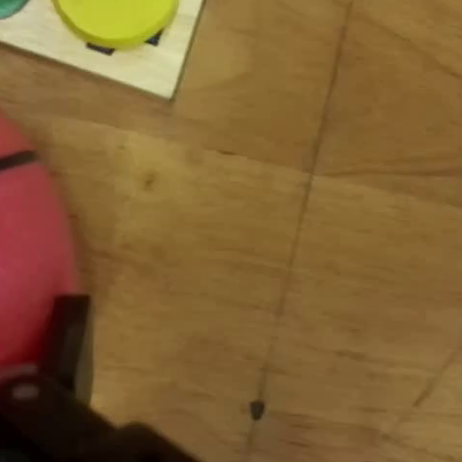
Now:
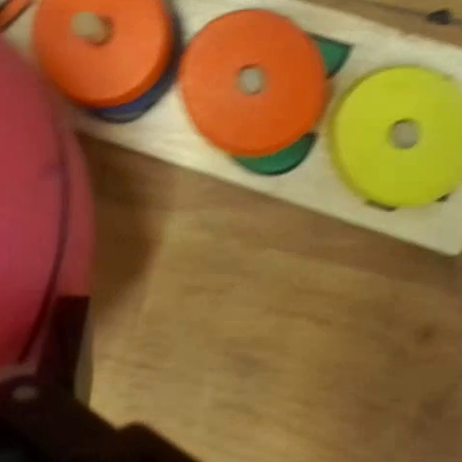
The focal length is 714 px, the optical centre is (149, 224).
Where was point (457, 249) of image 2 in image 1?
[170, 92]
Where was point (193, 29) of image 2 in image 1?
out of view
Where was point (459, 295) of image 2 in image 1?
[177, 141]
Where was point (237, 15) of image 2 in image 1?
out of view
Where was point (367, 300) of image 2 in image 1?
[95, 148]
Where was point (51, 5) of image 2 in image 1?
out of view
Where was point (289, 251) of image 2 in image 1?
[20, 103]
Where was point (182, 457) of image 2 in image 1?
on the gripper
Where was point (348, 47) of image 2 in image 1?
out of view
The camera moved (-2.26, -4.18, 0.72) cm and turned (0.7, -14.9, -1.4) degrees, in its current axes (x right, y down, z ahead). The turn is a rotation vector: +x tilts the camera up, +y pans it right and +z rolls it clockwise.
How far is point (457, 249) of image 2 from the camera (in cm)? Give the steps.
Match in image 1: (170, 92)
Lens distortion: small
Corrected for the turn = (170, 92) rotated by (-0.7, 14.9, 1.4) degrees = (365, 98)
Parallax in y = 98 - 249 = -151 px
Pixels from centre = 98 - 224 = -126 px
Depth = (focal length * move down - pixels from centre * move ahead) / parallax = (714 * (-4.18) - (-126) * 0.72) / (-151) = (-2984.52 - (-90.72)) / (-151) = -2893.8 / (-151) = 19.2 cm
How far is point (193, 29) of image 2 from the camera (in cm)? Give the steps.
Match in image 1: out of view, so can't triangulate
Depth ≈ 19.8 cm
